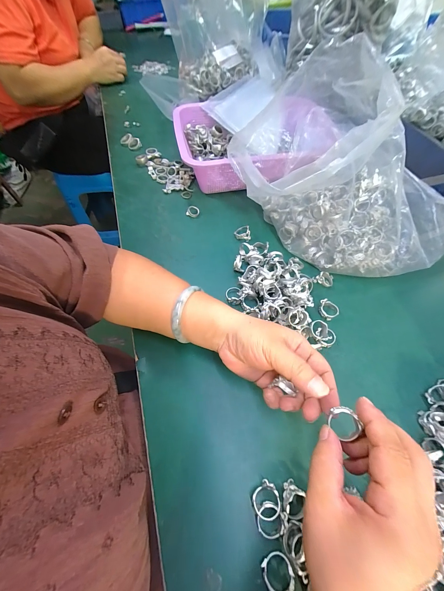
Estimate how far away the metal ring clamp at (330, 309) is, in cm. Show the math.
Edge pixels: (326, 298), (326, 320)
True span ≈ 3.1 cm
Span in the image = 320 - 298 = 22 px
Focal length ≈ 230 px
Distance = focal length × true span / span in the image = 230 × 3.1 / 22 = 32.4 cm
